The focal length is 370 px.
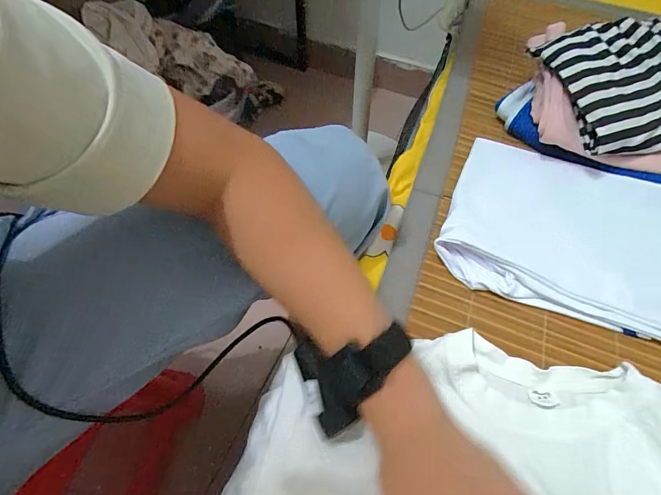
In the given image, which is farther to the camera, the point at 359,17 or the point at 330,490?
the point at 359,17

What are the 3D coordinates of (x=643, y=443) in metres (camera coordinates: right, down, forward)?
(0.245, 0.153, 0.269)

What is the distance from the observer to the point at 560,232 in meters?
0.39

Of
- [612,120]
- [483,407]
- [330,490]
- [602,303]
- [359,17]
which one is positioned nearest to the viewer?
[330,490]

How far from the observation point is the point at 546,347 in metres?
0.33

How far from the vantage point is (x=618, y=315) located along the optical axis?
336 millimetres

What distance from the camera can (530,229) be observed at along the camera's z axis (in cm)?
38.5

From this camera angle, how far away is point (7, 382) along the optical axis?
286mm

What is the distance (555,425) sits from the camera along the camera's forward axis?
0.28 metres

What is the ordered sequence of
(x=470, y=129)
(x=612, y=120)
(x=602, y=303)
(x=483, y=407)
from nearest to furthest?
(x=483, y=407) < (x=602, y=303) < (x=612, y=120) < (x=470, y=129)

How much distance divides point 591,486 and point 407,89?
1100mm

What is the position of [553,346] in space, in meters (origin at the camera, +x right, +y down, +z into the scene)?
(0.209, 0.093, 0.330)

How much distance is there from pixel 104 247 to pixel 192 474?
1.488 feet

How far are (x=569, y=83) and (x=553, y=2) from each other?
42.6 cm

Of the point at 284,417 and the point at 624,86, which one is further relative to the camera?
the point at 624,86

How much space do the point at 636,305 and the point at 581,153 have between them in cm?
19.1

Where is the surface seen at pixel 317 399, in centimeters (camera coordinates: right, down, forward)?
(-0.8, 11.6, 28.3)

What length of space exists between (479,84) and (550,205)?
26.3 centimetres

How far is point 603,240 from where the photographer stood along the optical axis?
1.237 ft

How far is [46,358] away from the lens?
0.983 ft

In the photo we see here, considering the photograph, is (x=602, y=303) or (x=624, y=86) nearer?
(x=602, y=303)

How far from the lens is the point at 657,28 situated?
0.46 m

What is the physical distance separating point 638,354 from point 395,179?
30.0 cm
